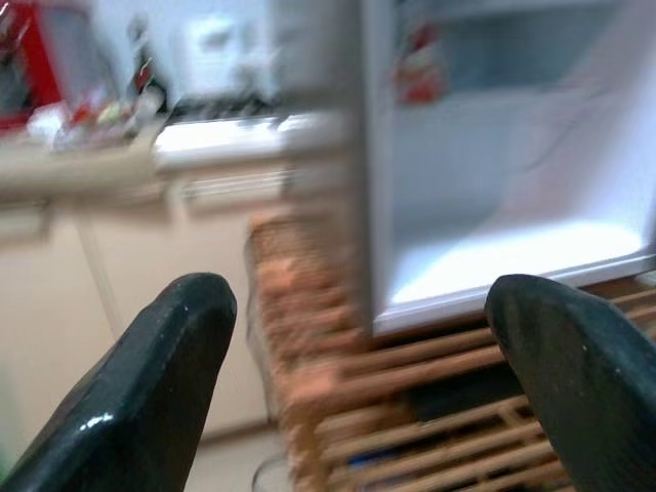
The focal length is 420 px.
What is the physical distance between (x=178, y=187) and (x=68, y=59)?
1.457 ft

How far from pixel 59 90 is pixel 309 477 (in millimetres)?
952

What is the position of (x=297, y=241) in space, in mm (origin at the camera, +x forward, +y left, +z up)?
(748, 59, 10)

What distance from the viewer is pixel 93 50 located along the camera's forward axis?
3.133ft

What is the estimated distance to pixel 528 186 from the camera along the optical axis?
0.654 meters

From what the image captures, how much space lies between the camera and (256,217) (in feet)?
2.715

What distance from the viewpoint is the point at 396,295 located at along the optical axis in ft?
1.552

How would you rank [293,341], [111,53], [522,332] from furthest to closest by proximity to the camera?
[111,53] > [293,341] > [522,332]

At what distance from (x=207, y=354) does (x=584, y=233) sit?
60.8cm

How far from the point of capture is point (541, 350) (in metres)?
0.081

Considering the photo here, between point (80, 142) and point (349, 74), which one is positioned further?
point (80, 142)

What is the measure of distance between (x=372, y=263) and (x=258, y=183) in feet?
1.504

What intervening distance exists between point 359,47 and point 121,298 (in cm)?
70.8

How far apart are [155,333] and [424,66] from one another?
1.574ft

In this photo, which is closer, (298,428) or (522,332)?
(522,332)

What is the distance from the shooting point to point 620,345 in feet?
0.207

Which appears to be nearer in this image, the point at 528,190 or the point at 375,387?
the point at 375,387

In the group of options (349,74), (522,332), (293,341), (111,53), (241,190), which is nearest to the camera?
(522,332)

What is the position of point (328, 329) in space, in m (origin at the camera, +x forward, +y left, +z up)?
(0.478, 0.003, -0.094)

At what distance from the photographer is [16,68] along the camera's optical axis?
36.03 inches

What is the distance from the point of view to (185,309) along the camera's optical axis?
7.6cm

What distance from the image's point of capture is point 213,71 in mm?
939

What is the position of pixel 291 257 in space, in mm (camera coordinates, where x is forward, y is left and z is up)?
(649, 61, -17)
